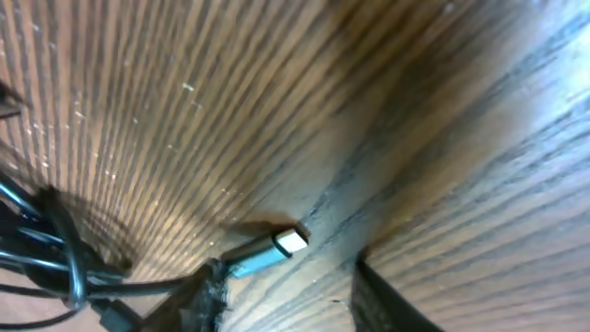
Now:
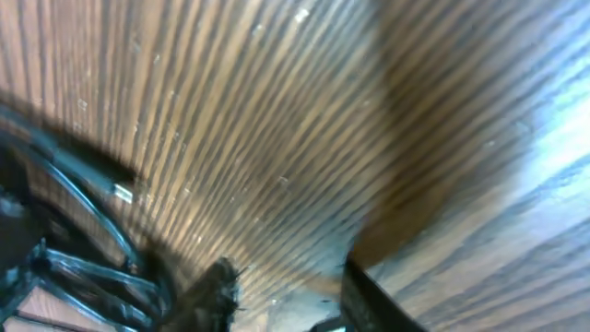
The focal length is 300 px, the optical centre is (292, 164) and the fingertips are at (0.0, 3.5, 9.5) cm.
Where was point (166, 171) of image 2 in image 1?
[46, 87]
